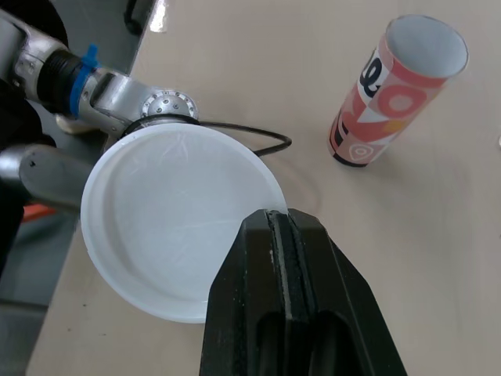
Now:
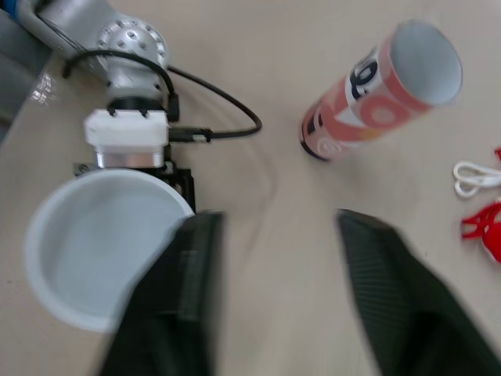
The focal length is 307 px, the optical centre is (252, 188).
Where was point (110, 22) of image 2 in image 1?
[148, 97]
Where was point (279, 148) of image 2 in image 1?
[313, 165]
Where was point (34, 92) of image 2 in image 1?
hidden
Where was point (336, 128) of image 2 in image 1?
[361, 129]
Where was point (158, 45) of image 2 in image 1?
[187, 103]
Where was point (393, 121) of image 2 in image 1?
[412, 104]
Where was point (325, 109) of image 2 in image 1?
[346, 116]
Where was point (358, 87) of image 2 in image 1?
[369, 86]
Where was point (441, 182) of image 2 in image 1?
[489, 159]
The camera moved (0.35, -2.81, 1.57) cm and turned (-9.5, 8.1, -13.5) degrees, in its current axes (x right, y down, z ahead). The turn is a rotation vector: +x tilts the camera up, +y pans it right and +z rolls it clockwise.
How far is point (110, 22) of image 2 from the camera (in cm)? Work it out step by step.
Same point in image 1: (148, 97)
Lens distortion: small
With the camera's turn undone = (148, 97) rotated by (9.5, -8.1, 13.5) degrees = (122, 0)
Disparity in y = 0 - 22 = -22 px
Pixels from centre = 0 - 188 = -188 px
Depth = (focal length * move down - pixels from centre * move ahead) / disparity = (307 * (-2.81) - (-188) * 1.57) / (-22) = (-862.67 - (-295.16)) / (-22) = -567.51 / (-22) = 25.8 cm
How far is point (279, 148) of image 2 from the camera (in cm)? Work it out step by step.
Same point in image 1: (313, 165)
Lens distortion: small
With the camera's turn undone = (313, 165) rotated by (9.5, -8.1, 13.5) degrees = (280, 124)
Disparity in y = 124 - 148 = -24 px
Pixels from centre = 124 - 188 = -64 px
Depth = (focal length * move down - pixels from centre * move ahead) / disparity = (307 * (-2.81) - (-64) * 1.57) / (-24) = (-862.67 - (-100.48)) / (-24) = -762.19 / (-24) = 31.8 cm
